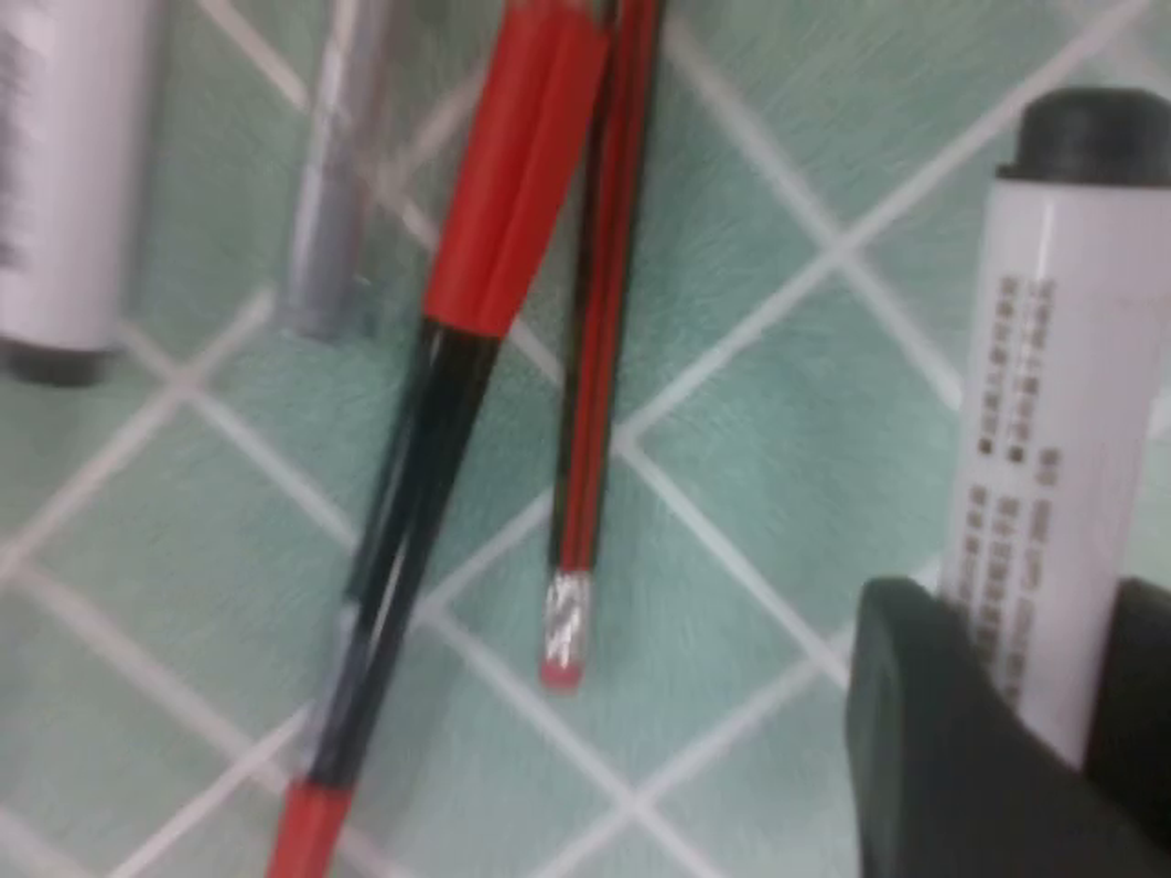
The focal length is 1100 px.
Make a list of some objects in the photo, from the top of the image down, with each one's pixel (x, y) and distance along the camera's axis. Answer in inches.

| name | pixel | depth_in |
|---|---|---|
| red and black pen | [529, 132] | 5.4 |
| red and black pen | [615, 163] | 5.6 |

